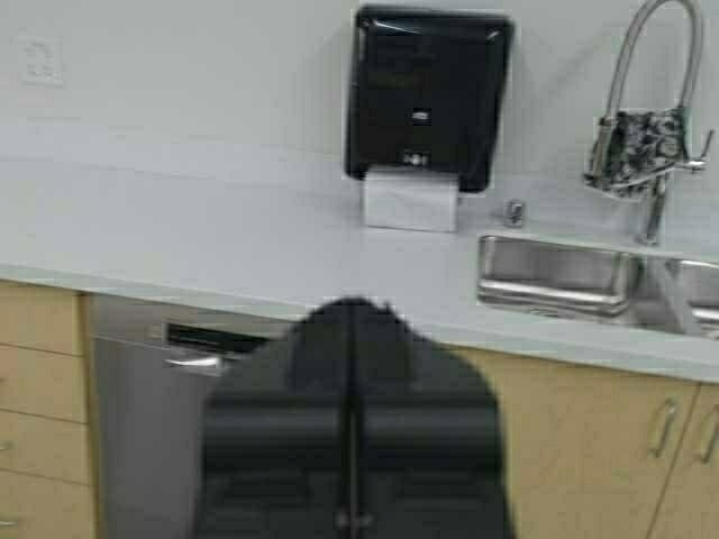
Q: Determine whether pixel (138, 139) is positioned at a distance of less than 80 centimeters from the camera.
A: no
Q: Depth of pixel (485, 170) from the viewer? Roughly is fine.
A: 142 centimeters
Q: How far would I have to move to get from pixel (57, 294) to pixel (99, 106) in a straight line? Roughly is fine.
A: 58 centimeters
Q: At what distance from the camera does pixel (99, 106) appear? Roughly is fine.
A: 165 centimeters
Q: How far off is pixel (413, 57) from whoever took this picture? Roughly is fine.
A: 133 centimeters
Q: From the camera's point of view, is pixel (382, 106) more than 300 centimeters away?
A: no
